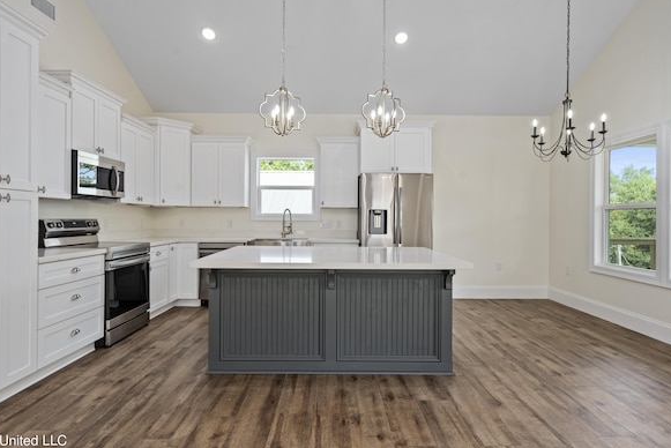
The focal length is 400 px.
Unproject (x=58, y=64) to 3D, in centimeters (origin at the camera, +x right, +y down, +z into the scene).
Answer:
(-282, -163, 403)

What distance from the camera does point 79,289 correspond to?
10.9 ft

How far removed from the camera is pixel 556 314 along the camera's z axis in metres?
5.05

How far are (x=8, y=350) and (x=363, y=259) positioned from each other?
241 cm

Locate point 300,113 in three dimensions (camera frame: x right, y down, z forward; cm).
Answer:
(-52, -164, 589)

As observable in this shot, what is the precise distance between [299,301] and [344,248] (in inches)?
34.2

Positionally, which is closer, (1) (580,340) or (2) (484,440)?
(2) (484,440)

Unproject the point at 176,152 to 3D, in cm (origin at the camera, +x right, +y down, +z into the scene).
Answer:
(-219, -98, 546)

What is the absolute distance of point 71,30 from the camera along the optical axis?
4276 mm

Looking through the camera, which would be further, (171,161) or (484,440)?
(171,161)

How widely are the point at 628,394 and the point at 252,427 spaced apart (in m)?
2.54

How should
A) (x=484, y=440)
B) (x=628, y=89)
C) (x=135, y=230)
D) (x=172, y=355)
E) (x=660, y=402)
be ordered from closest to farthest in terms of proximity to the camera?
(x=484, y=440) < (x=660, y=402) < (x=172, y=355) < (x=628, y=89) < (x=135, y=230)

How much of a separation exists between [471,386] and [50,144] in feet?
12.8

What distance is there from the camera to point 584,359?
345 cm

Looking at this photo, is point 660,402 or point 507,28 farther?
point 507,28

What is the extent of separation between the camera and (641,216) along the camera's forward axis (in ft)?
14.6

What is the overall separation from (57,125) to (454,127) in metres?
4.97

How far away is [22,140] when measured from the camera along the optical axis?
2.67 meters

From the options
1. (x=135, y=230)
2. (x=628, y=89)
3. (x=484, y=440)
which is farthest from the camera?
(x=135, y=230)

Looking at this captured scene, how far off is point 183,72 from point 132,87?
2.49 feet

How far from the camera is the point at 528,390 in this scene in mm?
2824

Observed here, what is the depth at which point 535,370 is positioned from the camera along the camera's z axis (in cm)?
321

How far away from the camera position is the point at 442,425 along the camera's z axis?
92.7 inches
